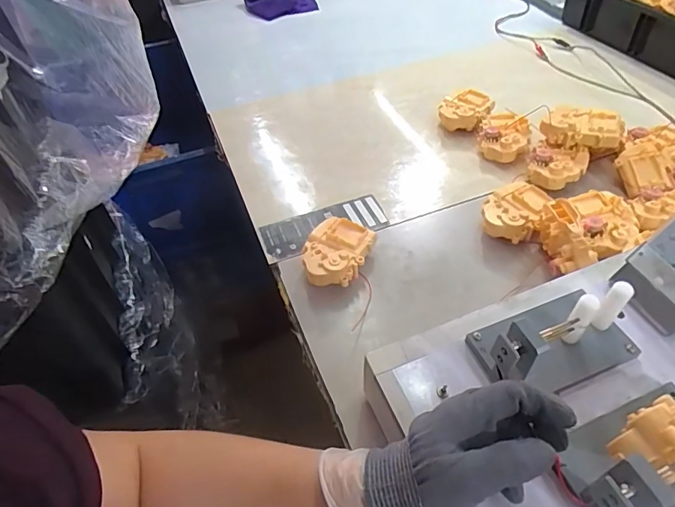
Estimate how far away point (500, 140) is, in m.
0.674
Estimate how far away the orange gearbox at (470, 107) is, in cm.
75.0
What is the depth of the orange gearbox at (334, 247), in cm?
54.9
